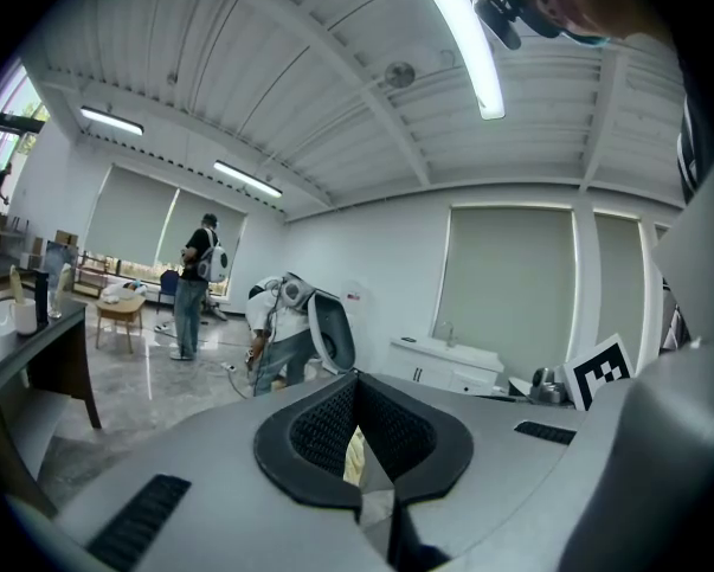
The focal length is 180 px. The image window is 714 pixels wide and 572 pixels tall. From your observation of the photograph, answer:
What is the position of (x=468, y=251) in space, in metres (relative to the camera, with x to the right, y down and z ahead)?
(1.328, -0.411, 1.935)

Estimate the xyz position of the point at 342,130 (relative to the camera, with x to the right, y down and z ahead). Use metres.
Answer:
(-0.148, -1.756, 1.650)

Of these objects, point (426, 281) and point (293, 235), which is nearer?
point (426, 281)

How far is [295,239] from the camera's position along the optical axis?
386.4 centimetres

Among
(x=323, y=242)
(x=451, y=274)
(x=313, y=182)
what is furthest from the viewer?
(x=323, y=242)

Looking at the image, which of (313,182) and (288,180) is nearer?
(288,180)

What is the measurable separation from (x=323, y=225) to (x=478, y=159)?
274.8 centimetres

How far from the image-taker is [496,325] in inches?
63.91

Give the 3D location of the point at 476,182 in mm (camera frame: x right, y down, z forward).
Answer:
(1414, -1214, 1729)

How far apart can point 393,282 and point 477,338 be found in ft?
3.982

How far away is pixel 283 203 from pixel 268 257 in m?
1.346

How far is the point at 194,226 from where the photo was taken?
9.423 ft

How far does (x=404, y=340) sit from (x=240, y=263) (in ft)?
12.529

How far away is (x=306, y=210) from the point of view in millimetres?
3690

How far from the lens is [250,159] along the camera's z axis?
198.7cm

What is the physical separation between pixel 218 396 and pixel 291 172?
10.092ft

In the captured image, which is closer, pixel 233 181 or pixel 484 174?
pixel 484 174

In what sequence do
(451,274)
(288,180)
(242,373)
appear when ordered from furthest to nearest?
(288,180) → (451,274) → (242,373)

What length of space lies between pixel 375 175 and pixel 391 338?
7.298 feet

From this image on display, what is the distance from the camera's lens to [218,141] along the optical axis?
5.228ft

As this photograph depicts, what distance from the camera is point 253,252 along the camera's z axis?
380.8 cm

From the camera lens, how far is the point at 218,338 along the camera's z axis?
2.197 meters

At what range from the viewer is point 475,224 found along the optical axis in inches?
75.86
